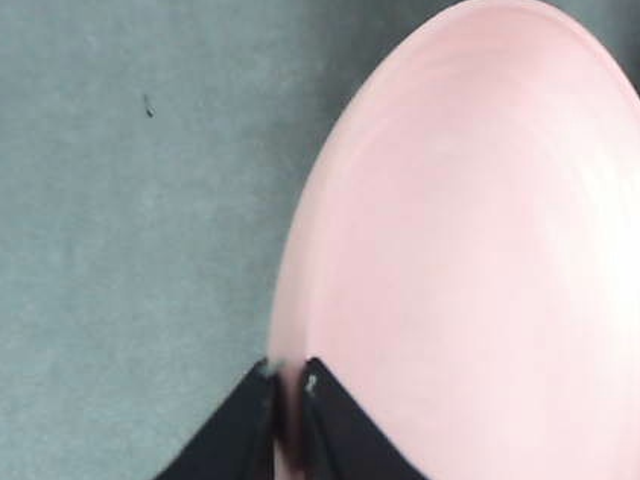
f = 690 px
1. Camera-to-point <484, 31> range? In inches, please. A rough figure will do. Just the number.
8
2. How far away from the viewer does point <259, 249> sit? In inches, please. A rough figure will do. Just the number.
17
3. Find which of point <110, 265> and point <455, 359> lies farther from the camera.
point <110, 265>
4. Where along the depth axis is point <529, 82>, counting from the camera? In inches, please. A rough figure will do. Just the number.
9
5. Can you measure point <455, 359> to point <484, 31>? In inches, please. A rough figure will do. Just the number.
4
